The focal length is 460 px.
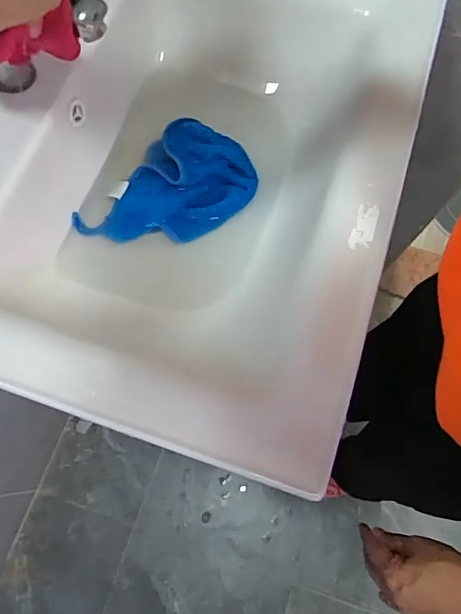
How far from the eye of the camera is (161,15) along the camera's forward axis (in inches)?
22.29

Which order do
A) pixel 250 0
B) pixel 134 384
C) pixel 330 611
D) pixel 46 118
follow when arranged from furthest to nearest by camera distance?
pixel 330 611 → pixel 250 0 → pixel 46 118 → pixel 134 384

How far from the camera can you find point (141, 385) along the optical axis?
40.2cm

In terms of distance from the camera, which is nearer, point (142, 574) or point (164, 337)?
point (164, 337)

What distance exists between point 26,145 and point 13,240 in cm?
10.9

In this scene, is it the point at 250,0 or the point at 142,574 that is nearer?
the point at 250,0

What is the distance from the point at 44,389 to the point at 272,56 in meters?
0.47

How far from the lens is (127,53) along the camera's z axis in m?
0.57

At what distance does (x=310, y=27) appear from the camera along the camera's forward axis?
22.27 inches

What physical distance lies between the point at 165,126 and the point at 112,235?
6.63 inches

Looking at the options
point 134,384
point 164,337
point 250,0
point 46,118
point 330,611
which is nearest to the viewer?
point 134,384

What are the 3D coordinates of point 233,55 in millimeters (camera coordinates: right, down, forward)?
(4, -316, 580)

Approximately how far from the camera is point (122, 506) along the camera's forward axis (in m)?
1.12

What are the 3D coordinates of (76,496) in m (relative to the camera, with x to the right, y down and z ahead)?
(-0.370, 0.457, 1.110)

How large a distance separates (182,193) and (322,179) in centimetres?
16.8

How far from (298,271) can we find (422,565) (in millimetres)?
306

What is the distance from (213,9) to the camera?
1.871 feet

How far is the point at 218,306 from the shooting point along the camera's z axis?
516 mm

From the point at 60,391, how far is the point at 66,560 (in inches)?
34.69

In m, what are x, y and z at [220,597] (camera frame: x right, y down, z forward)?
(-0.023, 0.674, 1.070)

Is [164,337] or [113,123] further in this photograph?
[113,123]

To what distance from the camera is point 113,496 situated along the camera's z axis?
3.684ft

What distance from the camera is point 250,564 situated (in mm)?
1104
